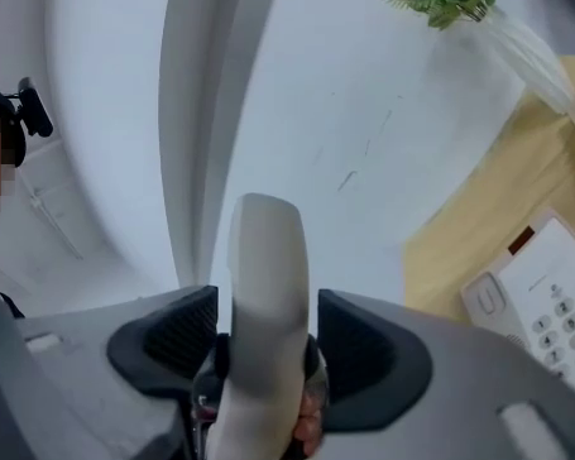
How far from the camera would you say the point at column 375, row 269 is?
Approx. 65.7 cm.
Is the point at column 195, row 163 nearer the camera than the point at column 408, row 111, or is it the reverse?
The point at column 408, row 111.
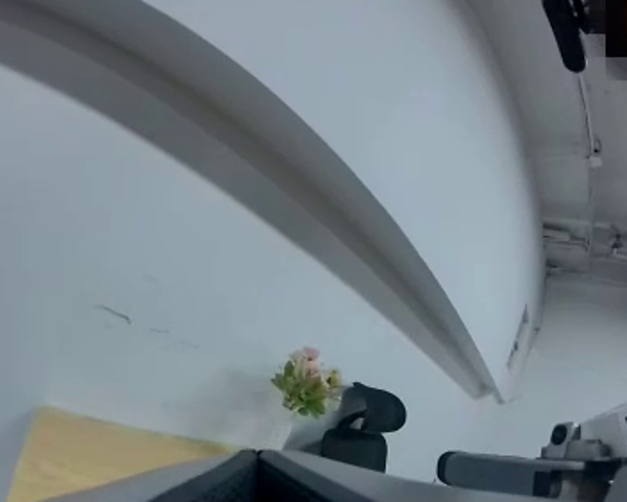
How far from the camera would you say the point at column 422, row 356 is?
Approx. 127.3 cm.
Is the point at column 374, row 368 nearer the camera than the point at column 272, row 152, or is it the reverse?
The point at column 272, row 152.
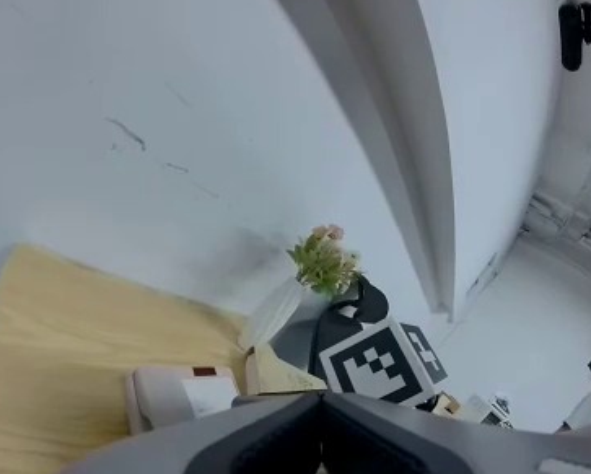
How far from the camera would you say the point at column 337, row 292 is?
Approx. 55.5 cm.
Is the point at column 414, row 238 nearer the camera than the point at column 313, row 49, or is it the reverse?
The point at column 313, row 49.
